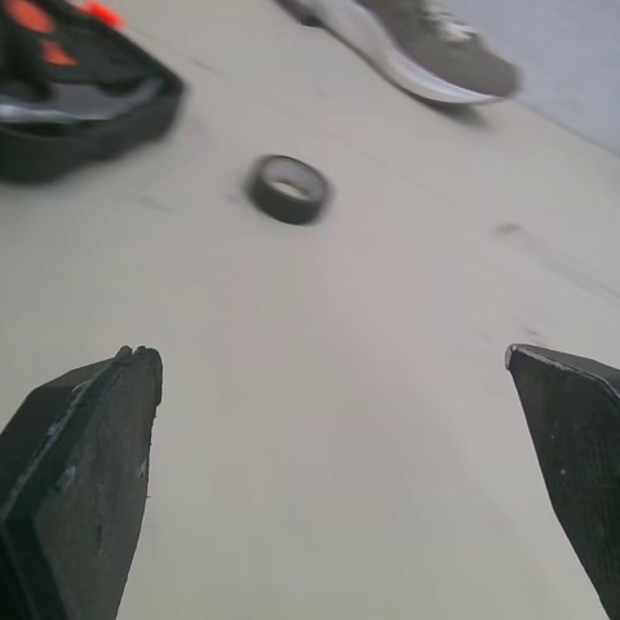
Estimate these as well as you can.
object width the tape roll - 4.5 centimeters
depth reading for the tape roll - 27.5 centimeters
